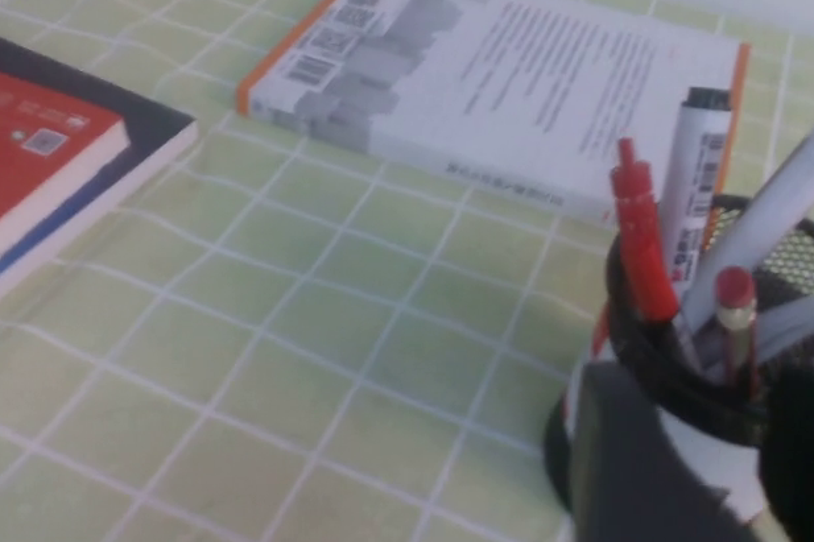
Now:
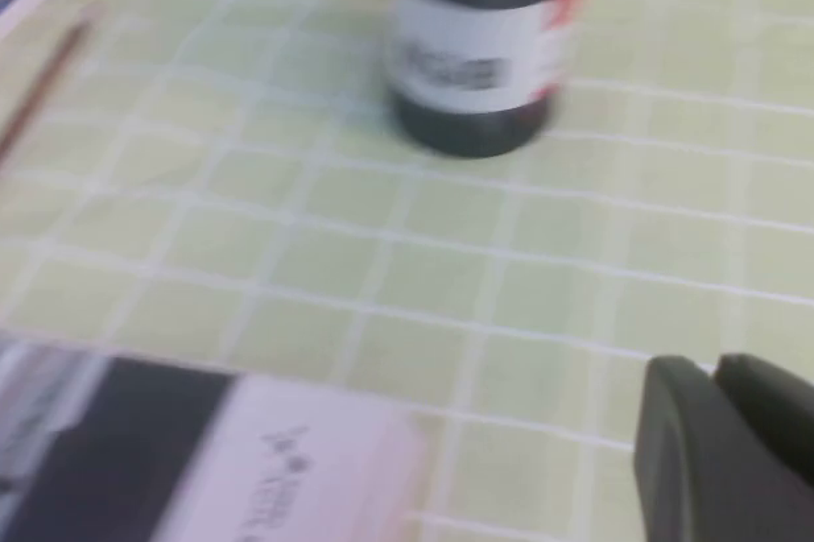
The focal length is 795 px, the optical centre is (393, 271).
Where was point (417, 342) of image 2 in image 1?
out of view
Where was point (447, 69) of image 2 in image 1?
hidden
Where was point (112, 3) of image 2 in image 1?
[200, 221]
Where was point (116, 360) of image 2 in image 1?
out of view
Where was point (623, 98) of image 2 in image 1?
out of view
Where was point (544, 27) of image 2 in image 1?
hidden
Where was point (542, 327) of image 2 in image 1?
out of view
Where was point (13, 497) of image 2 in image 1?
out of view
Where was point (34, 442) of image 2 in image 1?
out of view
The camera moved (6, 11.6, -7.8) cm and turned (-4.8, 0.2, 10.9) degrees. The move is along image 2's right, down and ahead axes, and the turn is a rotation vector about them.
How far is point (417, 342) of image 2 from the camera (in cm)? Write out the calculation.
Match in image 1: out of view, so can't triangulate
Estimated depth ~ 30.8 cm
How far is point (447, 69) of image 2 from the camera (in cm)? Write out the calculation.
Match in image 1: hidden, so can't triangulate
Estimated depth ~ 33.8 cm
